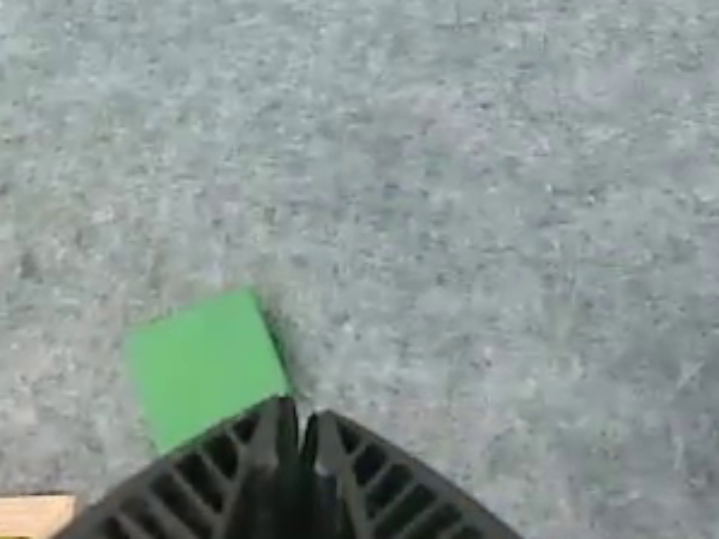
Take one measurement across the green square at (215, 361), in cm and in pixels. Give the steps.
Real size ~ 3.7 cm
Edge pixels: (137, 395), (272, 337)
Size in the image = sqrt((272 - 137)**2 + (395 - 337)**2) = 147 px
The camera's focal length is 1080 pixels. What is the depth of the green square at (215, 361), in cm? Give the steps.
Depth = focal length * real size / size in the image = 1080 * 3.7 / 147 = 27.2 cm
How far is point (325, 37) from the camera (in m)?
0.327
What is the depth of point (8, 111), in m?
0.329
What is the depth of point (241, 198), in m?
0.306
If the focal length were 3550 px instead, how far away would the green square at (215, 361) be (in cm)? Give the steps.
Depth = focal length * real size / size in the image = 3550 * 3.7 / 147 = 89.4 cm
